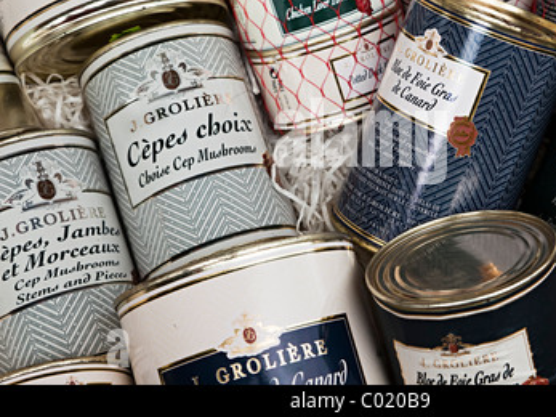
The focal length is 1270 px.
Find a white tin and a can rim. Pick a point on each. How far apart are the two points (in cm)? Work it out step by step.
White tin: at (255, 319), depth ≈ 47.1 cm
Can rim: at (229, 265), depth ≈ 47.1 cm
Offset across the image ≈ 2.2 cm
Depth offset = 47.1 - 47.1 = 0.0 cm
Total distance = √(offset across the image² + depth offset²) = √(2.2² + 0.0²) = 2.2 cm
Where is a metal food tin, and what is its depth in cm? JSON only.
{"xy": [455, 114], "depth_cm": 51.0}
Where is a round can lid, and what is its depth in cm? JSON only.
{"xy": [462, 262], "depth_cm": 49.2}
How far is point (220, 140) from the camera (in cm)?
52.9
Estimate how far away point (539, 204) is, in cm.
54.2
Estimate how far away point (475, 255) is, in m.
0.49
